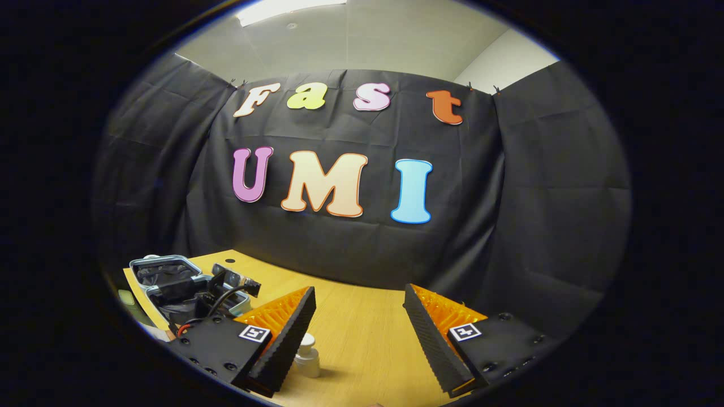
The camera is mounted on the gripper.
[INFO] 3D distance between pixel column 477, row 138 and pixel column 251, row 178: 1.23 m
[INFO] estimated depth of pixel column 251, row 178: 0.80 m
[INFO] pixel column 405, row 337 distance to camera: 0.42 m
